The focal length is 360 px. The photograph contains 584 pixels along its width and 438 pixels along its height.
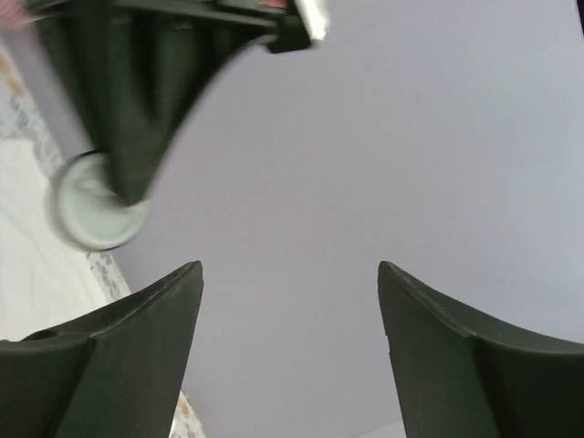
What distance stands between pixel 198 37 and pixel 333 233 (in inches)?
22.05

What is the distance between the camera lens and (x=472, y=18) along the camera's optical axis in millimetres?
655

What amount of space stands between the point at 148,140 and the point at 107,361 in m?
0.110

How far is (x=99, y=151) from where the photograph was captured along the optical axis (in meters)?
0.148

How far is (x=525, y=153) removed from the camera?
70.7 cm

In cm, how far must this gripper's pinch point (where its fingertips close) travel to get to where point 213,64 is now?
10.6

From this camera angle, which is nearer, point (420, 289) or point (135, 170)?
point (420, 289)

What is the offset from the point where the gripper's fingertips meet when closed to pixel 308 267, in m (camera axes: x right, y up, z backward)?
(0.034, -0.069, -0.560)

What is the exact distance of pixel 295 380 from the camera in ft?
2.448

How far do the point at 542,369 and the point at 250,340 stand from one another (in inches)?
28.18

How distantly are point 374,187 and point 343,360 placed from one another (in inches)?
14.42

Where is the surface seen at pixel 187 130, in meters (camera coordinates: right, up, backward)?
(-0.188, 0.167, -0.643)

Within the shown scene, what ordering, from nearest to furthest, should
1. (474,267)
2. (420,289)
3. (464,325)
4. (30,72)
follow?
(464,325), (420,289), (30,72), (474,267)

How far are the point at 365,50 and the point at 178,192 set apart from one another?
429mm

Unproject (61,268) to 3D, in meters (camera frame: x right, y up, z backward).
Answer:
(-0.313, -0.062, -0.481)

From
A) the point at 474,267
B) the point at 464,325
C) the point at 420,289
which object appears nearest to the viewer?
the point at 464,325

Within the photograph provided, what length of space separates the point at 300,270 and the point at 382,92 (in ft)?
1.220

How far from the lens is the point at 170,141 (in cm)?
16.7

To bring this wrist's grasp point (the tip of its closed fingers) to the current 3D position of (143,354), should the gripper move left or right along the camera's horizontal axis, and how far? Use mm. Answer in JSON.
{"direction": "left", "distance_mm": 36}

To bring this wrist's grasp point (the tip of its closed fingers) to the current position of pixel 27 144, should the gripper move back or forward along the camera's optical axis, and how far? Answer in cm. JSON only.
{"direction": "forward", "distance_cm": 36.5}

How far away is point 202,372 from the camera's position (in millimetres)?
719

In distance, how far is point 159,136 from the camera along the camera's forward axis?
161 millimetres

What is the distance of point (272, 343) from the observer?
2.386ft

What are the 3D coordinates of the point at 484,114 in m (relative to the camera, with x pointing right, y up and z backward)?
(0.371, 0.210, -0.688)

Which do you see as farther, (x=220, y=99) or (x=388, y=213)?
(x=388, y=213)

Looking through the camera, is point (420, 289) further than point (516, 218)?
No

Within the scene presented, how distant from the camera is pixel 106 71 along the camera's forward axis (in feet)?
0.431
